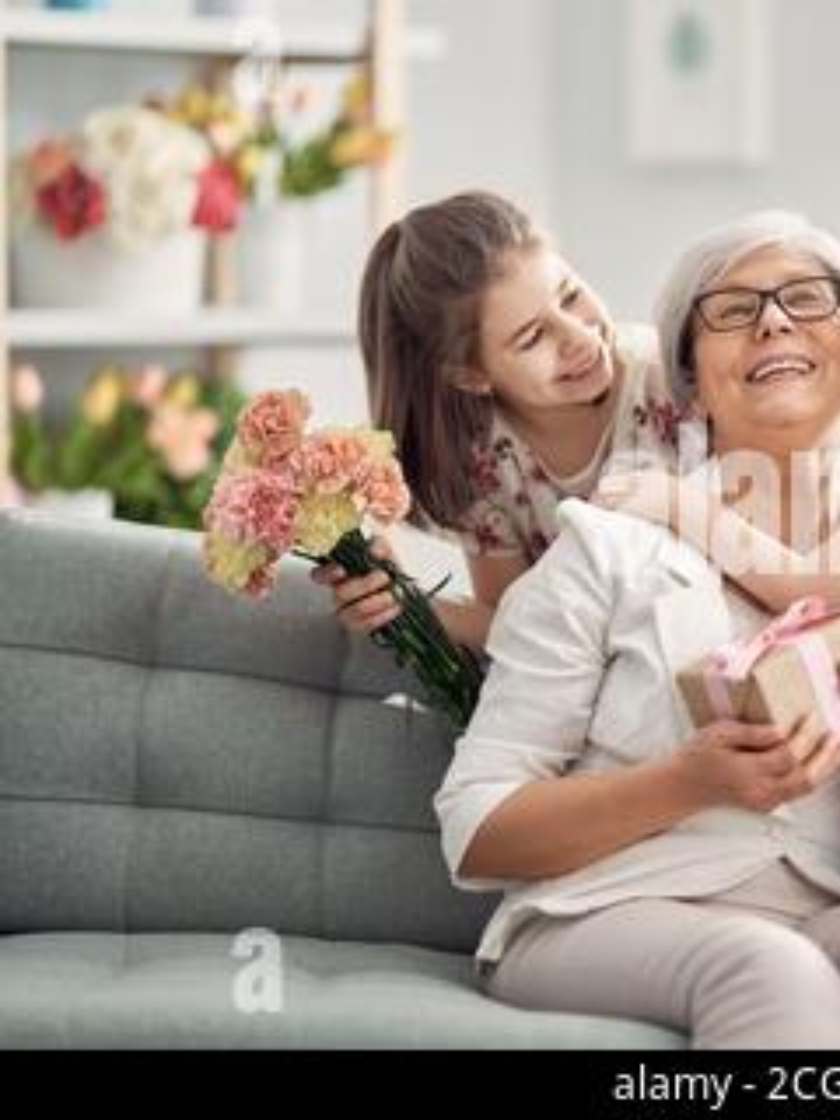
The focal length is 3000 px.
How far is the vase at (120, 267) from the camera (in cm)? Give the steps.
Edge pixels: (12, 268), (204, 272)
Actual size ≈ 27.9 cm
Size in the image = √((204 − 12)² + (272 − 268)²) = 192 px
Depth = focal length × actual size / size in the image = 3000 × 27.9 / 192 = 435.9 cm
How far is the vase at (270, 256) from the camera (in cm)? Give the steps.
Edge pixels: (271, 202), (271, 311)
Actual size ≈ 16.5 cm
Size in the image = 311 − 202 = 109 px
Depth = focal length × actual size / size in the image = 3000 × 16.5 / 109 = 454.1 cm
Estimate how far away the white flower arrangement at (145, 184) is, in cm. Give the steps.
Edge pixels: (132, 104), (132, 247)
Actual size ≈ 20.3 cm
Size in the image = 247 − 104 = 143 px
Depth = focal length × actual size / size in the image = 3000 × 20.3 / 143 = 425.9 cm
